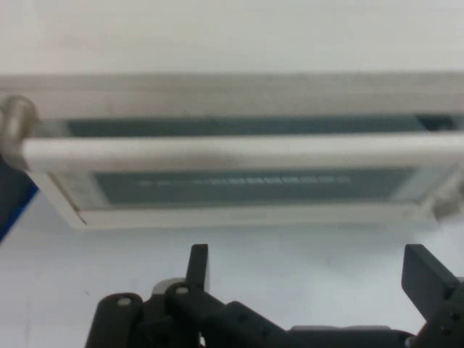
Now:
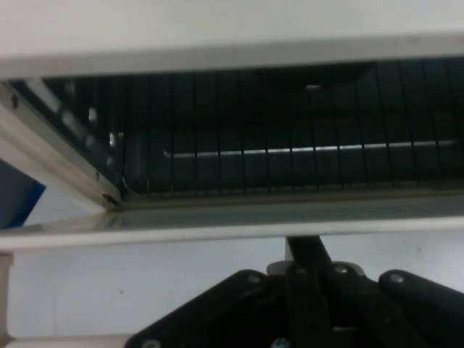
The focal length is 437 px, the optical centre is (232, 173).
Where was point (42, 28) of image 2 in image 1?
[69, 63]
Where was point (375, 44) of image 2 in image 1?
[256, 82]
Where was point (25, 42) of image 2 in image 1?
[59, 70]
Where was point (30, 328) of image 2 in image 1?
[7, 319]
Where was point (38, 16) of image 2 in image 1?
[67, 56]
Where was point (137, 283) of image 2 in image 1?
[101, 282]
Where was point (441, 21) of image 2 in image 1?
[289, 71]
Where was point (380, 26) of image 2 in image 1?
[257, 72]
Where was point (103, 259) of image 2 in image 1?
[73, 264]
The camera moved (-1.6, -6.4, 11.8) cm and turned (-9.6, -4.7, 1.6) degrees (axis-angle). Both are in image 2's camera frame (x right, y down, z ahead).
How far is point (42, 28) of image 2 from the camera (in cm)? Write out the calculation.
Match in image 1: (69, 63)
Lens distortion: small
With the camera's turn undone = (69, 63) rotated by (9.6, 4.7, -1.6) degrees = (97, -10)
Disparity in x = 97 - 42 = 55 px
Pixels from centre = 97 - 232 = -135 px
Depth = (focal length * move right - pixels from centre * move ahead) / disparity = (437 * (-1.6) - (-135) * 11.8) / 55 = (-699.2 - (-1593)) / 55 = 893.8 / 55 = 16.3 cm
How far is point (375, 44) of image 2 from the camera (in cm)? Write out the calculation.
Match in image 1: (256, 82)
Lens distortion: small
With the camera's turn undone = (256, 82) rotated by (9.6, 4.7, -1.6) degrees = (291, 0)
Disparity in x = 291 - 375 = -84 px
Pixels from centre = 291 - 232 = 59 px
Depth = (focal length * move right - pixels from centre * move ahead) / disparity = (437 * (-1.6) - 59 * 11.8) / (-84) = (-699.2 - 696.2) / (-84) = -1395.4 / (-84) = 16.6 cm
